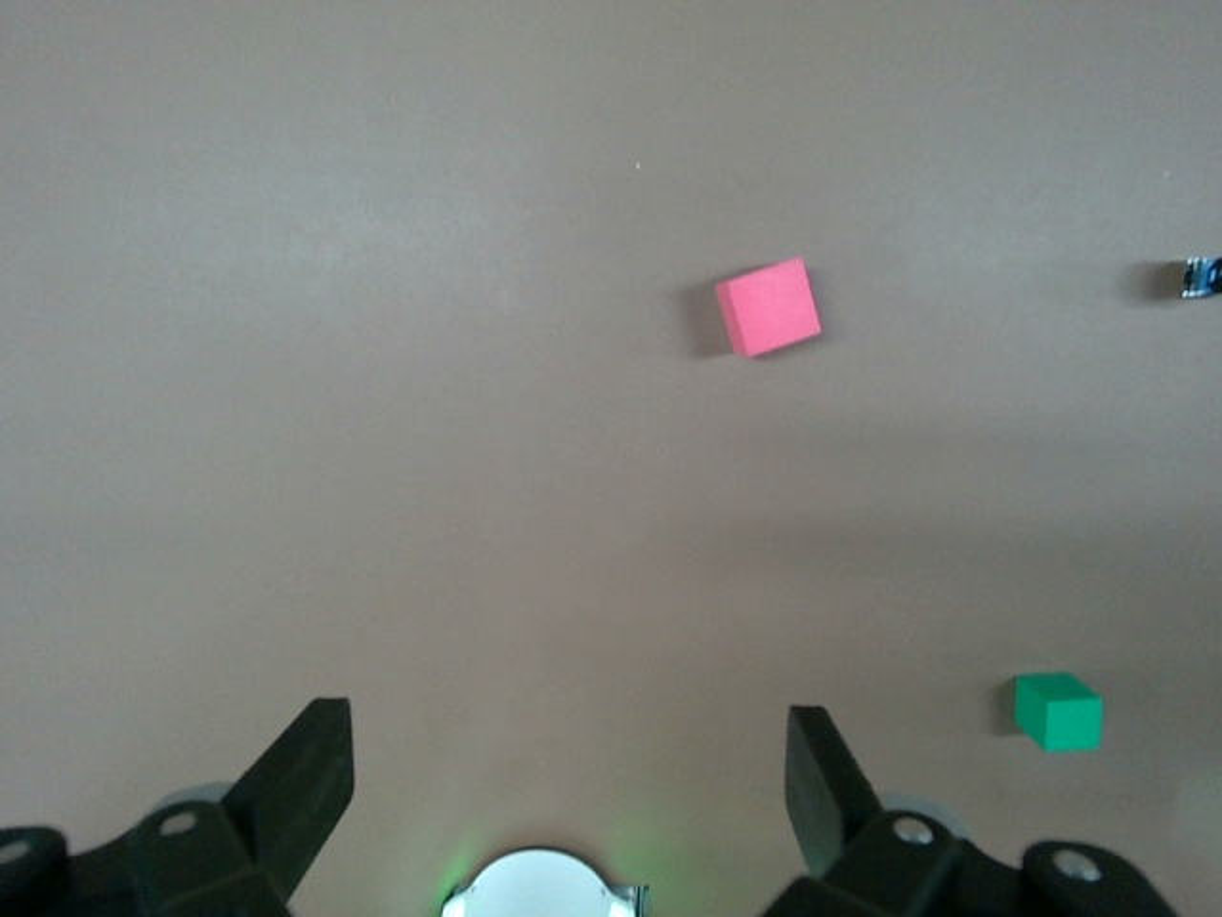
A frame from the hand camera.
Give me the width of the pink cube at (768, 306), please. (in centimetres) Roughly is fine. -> Somewhere near 7 cm.
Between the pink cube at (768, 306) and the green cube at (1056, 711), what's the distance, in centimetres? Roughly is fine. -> roughly 44 cm
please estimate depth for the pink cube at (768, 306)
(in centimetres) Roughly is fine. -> About 56 cm.
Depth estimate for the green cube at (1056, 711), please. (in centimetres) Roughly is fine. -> It's 65 cm away.
